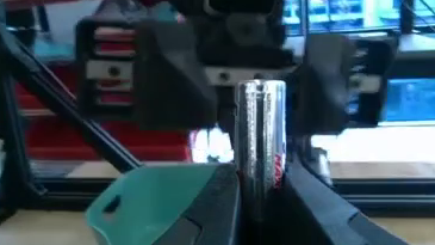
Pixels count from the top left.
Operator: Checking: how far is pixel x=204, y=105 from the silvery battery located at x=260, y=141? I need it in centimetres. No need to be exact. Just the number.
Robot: 6
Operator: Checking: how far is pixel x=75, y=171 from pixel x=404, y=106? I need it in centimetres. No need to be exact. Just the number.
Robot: 311
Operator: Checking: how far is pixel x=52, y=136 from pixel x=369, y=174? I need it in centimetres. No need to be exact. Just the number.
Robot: 196
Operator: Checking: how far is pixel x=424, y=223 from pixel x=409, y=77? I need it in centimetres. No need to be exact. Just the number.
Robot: 49
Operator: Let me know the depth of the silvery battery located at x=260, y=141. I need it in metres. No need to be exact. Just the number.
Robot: 0.10
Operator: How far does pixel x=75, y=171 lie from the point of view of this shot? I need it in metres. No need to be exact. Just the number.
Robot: 0.66
